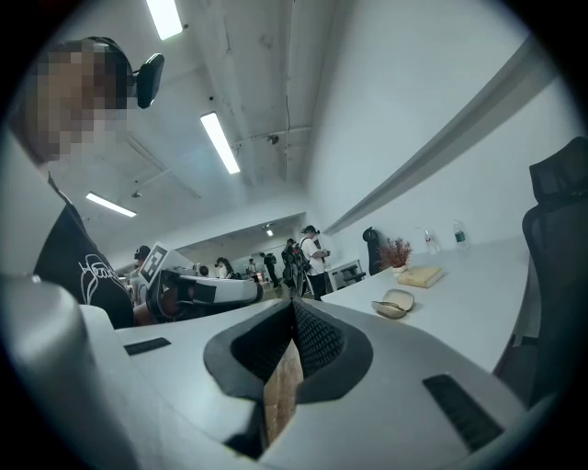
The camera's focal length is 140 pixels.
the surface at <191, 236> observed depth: 307.0 cm
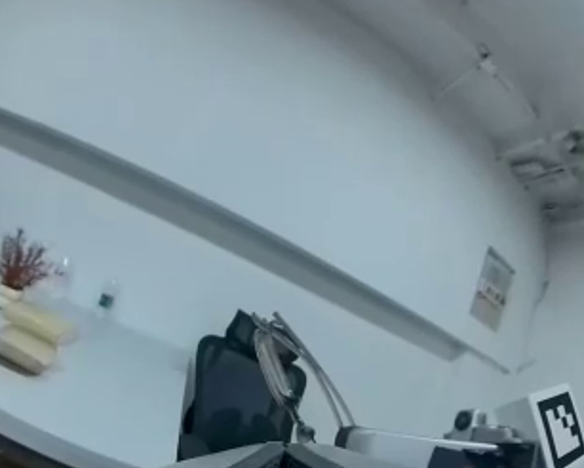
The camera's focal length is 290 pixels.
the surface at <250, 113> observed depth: 146.9 cm
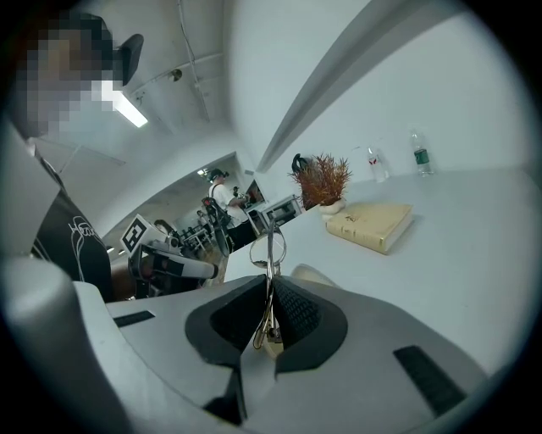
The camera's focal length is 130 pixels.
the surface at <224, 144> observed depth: 252.1 cm
